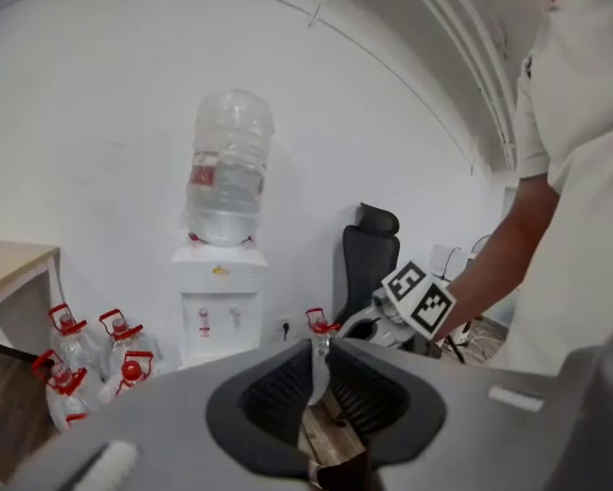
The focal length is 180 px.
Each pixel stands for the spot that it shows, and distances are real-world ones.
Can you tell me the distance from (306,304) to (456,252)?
116.3 centimetres

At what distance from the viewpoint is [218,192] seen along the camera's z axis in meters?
0.51

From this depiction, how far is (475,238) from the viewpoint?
225.6cm

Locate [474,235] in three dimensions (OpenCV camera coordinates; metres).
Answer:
(2.519, -0.168, 2.201)

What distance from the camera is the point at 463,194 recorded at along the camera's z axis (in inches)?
69.36

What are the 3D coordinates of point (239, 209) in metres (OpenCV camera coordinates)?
(-0.211, -0.112, 0.561)

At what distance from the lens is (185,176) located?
2.155 ft

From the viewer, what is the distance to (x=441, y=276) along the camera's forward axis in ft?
4.02

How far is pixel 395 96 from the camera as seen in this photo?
3.462 ft

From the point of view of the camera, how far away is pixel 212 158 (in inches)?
18.88

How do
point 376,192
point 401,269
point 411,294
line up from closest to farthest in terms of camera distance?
point 411,294
point 401,269
point 376,192

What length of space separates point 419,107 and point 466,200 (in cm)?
139.0

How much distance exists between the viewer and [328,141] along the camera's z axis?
0.91 metres

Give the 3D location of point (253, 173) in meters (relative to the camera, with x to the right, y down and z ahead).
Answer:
(-0.167, -0.229, 0.557)

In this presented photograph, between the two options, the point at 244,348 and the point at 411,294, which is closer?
the point at 411,294

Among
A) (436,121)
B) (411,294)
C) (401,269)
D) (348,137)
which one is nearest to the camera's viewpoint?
(411,294)

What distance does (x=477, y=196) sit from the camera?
205.6 centimetres

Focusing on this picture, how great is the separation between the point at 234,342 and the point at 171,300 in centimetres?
36.7

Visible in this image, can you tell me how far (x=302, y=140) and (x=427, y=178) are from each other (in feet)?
3.85

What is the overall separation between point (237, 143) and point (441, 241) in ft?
6.52

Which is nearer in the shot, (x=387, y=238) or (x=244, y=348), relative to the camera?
(x=244, y=348)

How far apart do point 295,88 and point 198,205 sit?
0.76 meters

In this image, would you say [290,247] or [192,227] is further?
[290,247]
